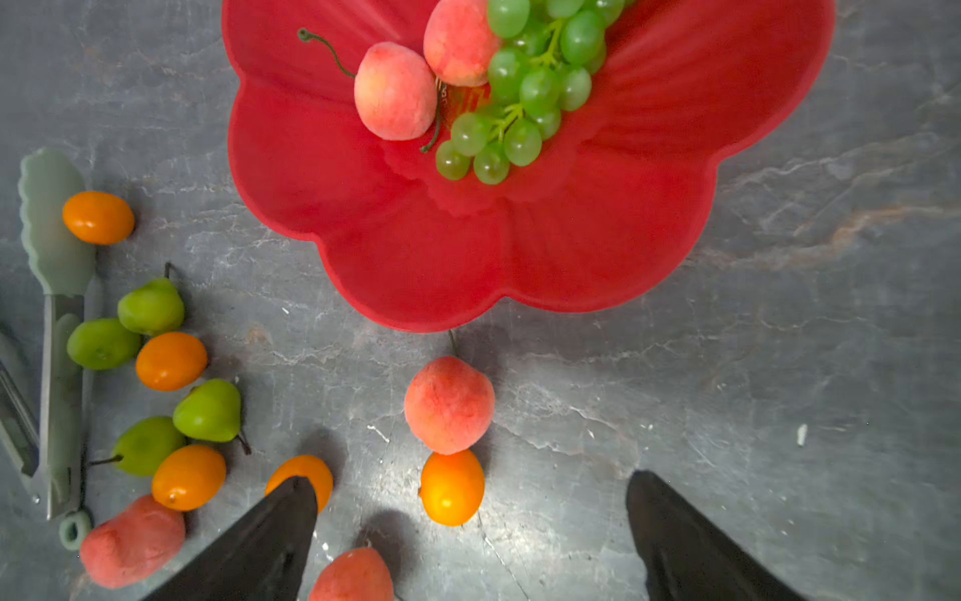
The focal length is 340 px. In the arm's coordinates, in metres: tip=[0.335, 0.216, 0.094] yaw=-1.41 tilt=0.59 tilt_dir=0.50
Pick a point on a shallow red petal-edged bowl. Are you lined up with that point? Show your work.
Shallow red petal-edged bowl: at (568, 239)
Going straight down, the gripper lands at: (509, 418)
Error right in the picture ~ 0.031 m
Error up in the picture ~ 0.082 m
Picture right, in the arm's axes = (cos(yaw), sin(yaw)) = (cos(-1.41), sin(-1.41)) = (0.160, -0.987)
Picture up, in the arm's axes = (-sin(yaw), cos(yaw)) = (0.987, 0.160)
Move = error right * picture right + error up * picture up = 0.031 * (0.160, -0.987) + 0.082 * (0.987, 0.160) = (0.086, -0.017) m
Goal = tip + move = (0.335, 0.216) + (0.086, -0.017) = (0.421, 0.199) m
Length of the move = sqrt(0.086**2 + (-0.017)**2) = 0.088 m
Lined up (within 0.02 m)? 0.088 >= 0.02, so no
